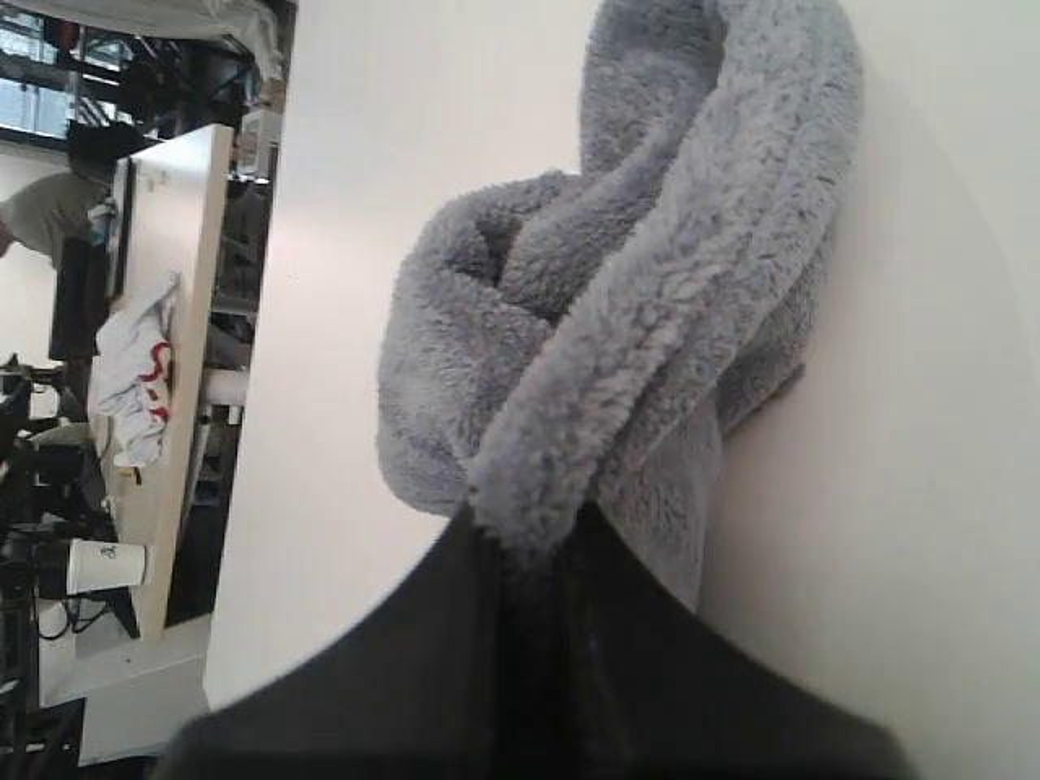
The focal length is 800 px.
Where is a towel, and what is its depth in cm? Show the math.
Pixel: (135, 353)
Endpoints: (123, 467), (137, 297)
Apparent size = √((137 − 123)² + (467 − 297)²) = 171 px
Actual size ≈ 24.9 cm
Depth = focal length × actual size ÷ apparent size = 800 × 24.9 ÷ 171 = 116.5 cm
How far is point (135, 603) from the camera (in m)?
1.178
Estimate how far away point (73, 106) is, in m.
3.498
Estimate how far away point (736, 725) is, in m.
0.056
